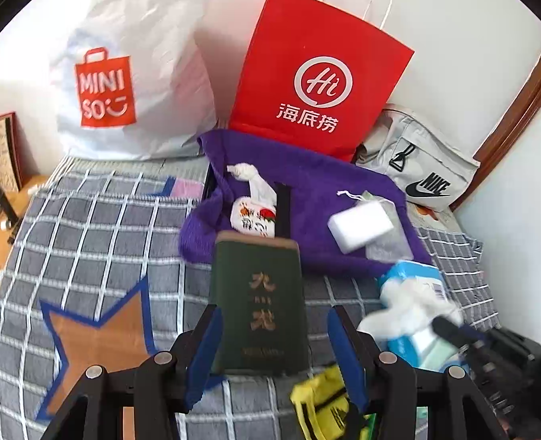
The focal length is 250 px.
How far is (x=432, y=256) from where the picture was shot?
398 millimetres

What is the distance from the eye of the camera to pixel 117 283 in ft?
0.686

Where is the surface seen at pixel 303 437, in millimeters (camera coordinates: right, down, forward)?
(30, 203, 163)

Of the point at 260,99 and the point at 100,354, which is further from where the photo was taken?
the point at 260,99

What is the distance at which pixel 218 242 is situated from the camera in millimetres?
211

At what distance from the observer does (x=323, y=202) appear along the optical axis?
0.372 meters

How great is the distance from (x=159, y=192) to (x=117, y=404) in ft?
0.906

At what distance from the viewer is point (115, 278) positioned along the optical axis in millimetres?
212

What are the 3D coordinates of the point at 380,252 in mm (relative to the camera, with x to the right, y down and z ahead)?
(160, 44, 332)

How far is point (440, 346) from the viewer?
0.151m

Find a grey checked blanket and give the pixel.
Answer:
(92,242)

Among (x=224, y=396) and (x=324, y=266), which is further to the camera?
(x=324, y=266)

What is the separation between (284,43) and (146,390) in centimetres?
36.0

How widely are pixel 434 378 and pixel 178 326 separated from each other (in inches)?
8.22

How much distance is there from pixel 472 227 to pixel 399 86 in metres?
0.508

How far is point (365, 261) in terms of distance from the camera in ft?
0.921

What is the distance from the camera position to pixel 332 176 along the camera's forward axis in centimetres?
41.5

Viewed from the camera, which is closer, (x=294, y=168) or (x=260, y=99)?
(x=260, y=99)
